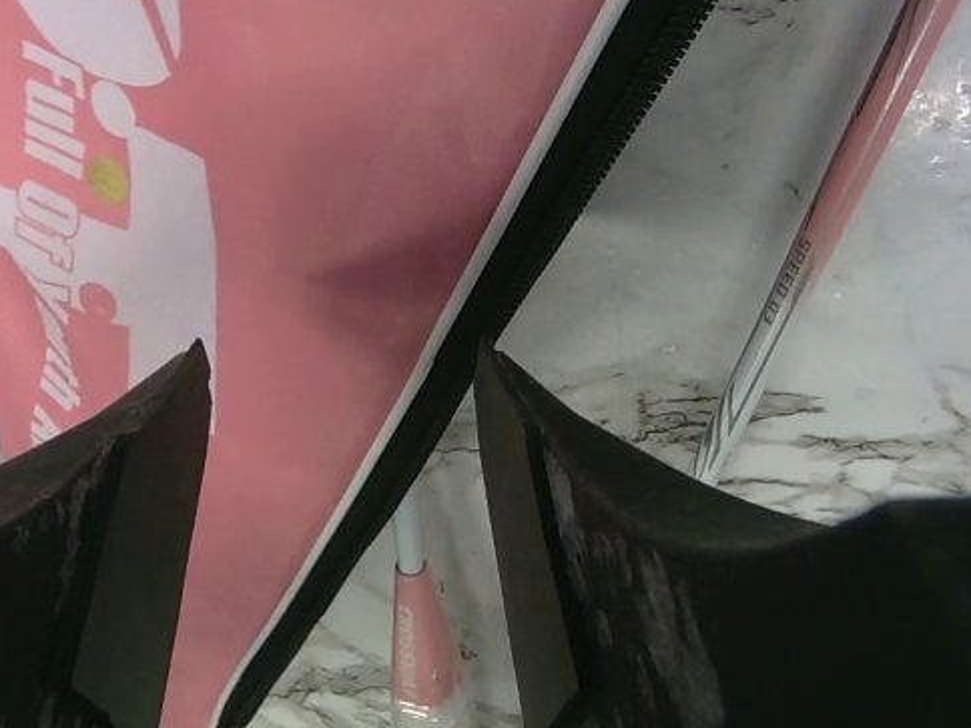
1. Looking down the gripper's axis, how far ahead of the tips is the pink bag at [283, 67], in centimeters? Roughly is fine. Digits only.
4
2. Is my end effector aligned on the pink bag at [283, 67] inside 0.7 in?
No
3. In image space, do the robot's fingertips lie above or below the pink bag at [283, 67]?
Below
